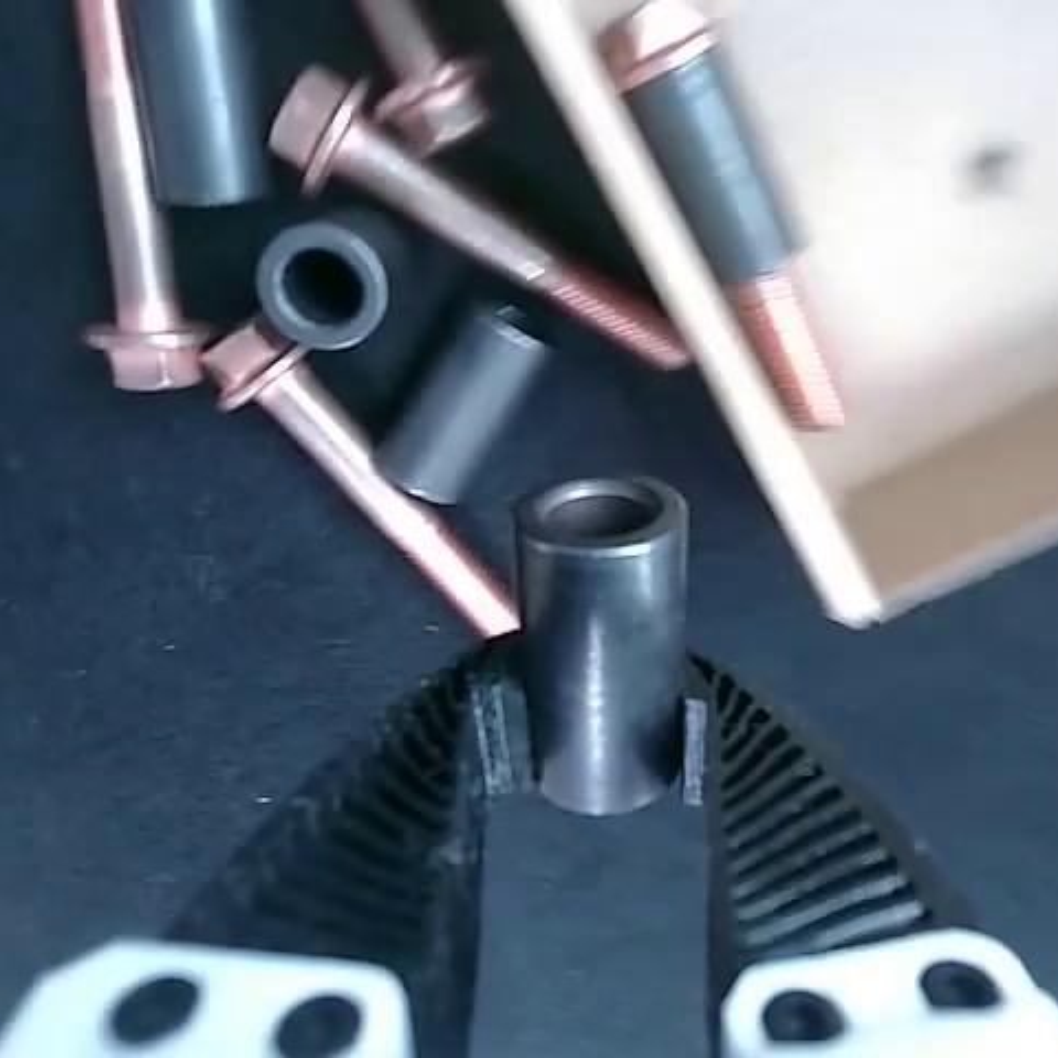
the dark sleeve near (600, 629) max extent (cm)	4.2
the dark sleeve near (600, 629) vs the cardboard box near (898, 309) nearer	dark sleeve
the dark sleeve near (600, 629) width (real) (cm)	1.9
est. distance the cardboard box near (898, 309) to the dark sleeve near (600, 629) (cm)	9.7
